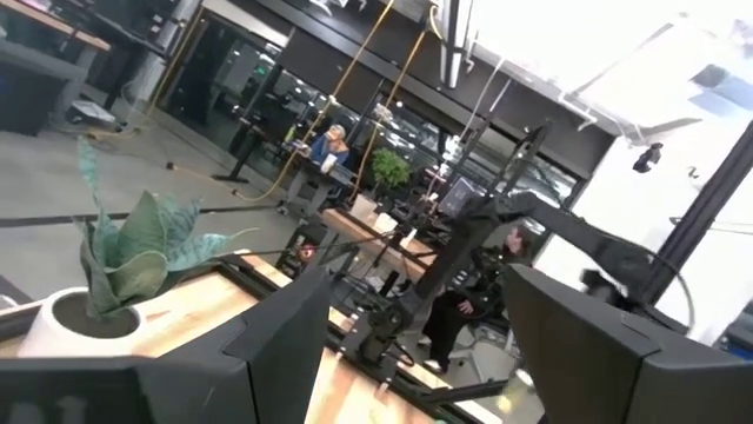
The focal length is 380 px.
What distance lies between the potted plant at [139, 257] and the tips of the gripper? 32.1 centimetres.
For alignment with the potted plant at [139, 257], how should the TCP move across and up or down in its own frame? Left by 22.6 centimetres; down by 9.5 centimetres.
